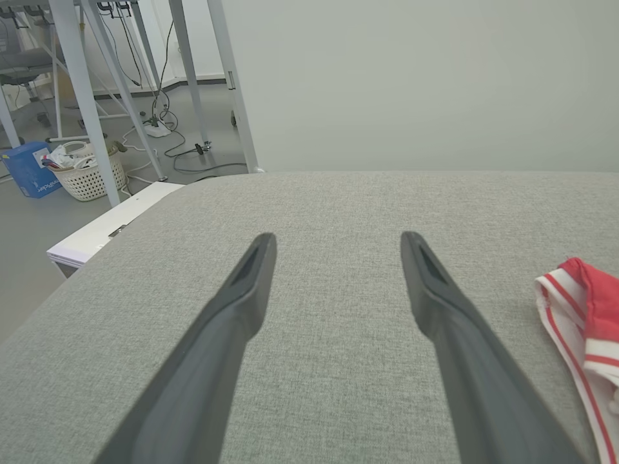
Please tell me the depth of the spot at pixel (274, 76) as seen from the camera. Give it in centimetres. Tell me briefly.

Depth: 60.3 cm.

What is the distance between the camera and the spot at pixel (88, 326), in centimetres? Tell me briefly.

Depth: 26.1 cm.

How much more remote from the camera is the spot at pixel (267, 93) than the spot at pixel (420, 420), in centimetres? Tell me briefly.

That's about 45.7 cm.

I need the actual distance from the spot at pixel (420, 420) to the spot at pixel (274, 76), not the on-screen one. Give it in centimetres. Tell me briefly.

Just about 60.7 cm.

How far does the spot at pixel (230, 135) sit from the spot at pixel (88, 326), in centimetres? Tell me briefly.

Estimated: 161.9 cm.

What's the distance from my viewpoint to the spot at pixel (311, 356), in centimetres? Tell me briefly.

Around 20.8 cm.

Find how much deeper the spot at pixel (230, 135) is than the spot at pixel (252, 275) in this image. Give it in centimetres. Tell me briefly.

The spot at pixel (230, 135) is farther by 165.2 cm.

